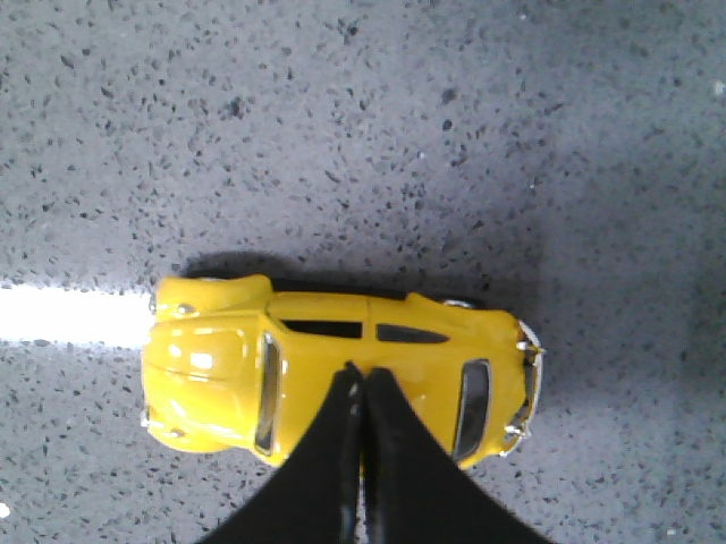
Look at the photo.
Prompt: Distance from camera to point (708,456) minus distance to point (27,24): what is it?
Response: 1.0 inches.

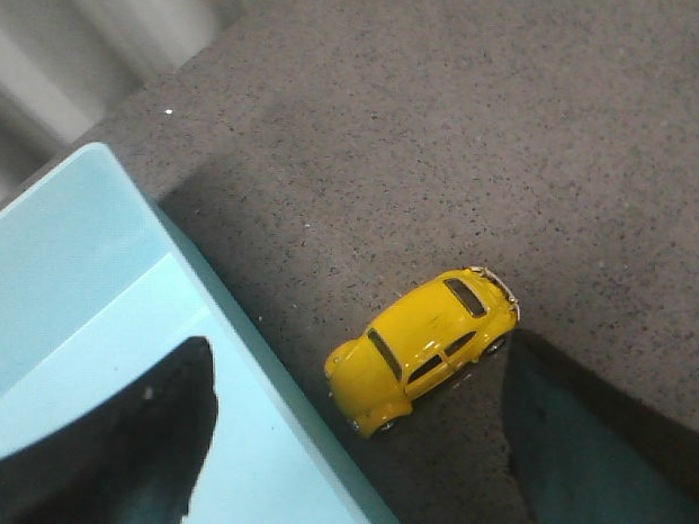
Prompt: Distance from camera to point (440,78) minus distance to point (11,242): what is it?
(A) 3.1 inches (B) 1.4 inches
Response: A

